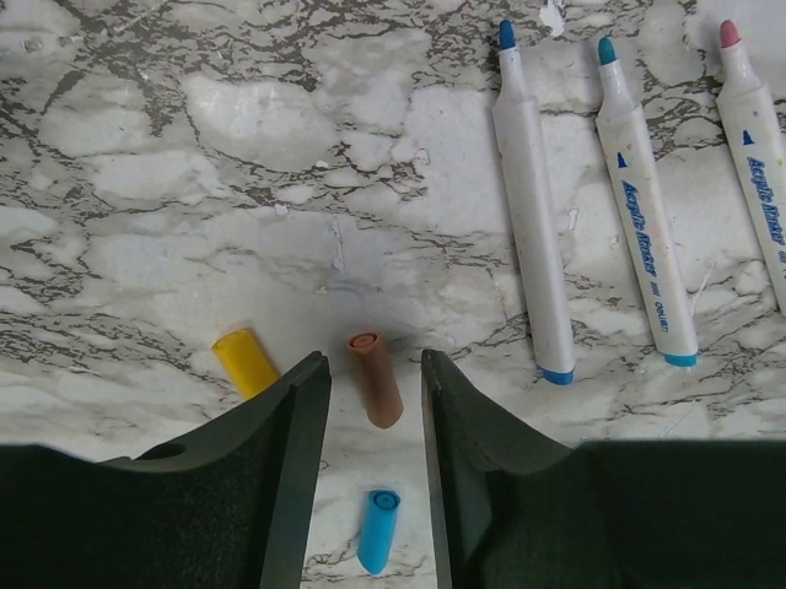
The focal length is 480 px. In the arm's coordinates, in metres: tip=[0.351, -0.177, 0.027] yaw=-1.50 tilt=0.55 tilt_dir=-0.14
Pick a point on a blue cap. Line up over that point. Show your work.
Blue cap: pixel (377, 530)
Where the gripper would land: (373, 356)
Error right in the picture ≈ 0.001 m
Error up in the picture ≈ -0.074 m
Picture right, in the arm's axes = (cos(yaw), sin(yaw)) = (cos(-1.50), sin(-1.50)) = (0.071, -0.997)
Picture up, in the arm's axes = (-sin(yaw), cos(yaw)) = (0.997, 0.071)
Move = error right · picture right + error up · picture up = 0.001 · (0.071, -0.997) + (-0.074) · (0.997, 0.071) = (-0.074, -0.006) m
New position = tip + move = (0.351, -0.177) + (-0.074, -0.006) = (0.277, -0.183) m
Length of the move = √((-0.074)² + (-0.006)²) = 0.074 m
Lined up to begin with (within 0.02 m)? 0.074 ≥ 0.02, so no
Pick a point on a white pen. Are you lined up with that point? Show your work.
White pen: pixel (517, 111)
Where the gripper would land: (373, 356)
Error right in the picture ≈ 0.040 m
Error up in the picture ≈ 0.072 m
Picture right, in the arm's axes = (cos(yaw), sin(yaw)) = (cos(-1.50), sin(-1.50)) = (0.071, -0.997)
Picture up, in the arm's axes = (-sin(yaw), cos(yaw)) = (0.997, 0.071)
Move = error right · picture right + error up · picture up = 0.040 · (0.071, -0.997) + 0.072 · (0.997, 0.071) = (0.075, -0.035) m
New position = tip + move = (0.351, -0.177) + (0.075, -0.035) = (0.426, -0.212) m
Length of the move = √(0.075² + (-0.035)²) = 0.083 m
Lined up (within 0.02 m)? 0.083 ≥ 0.02, so no
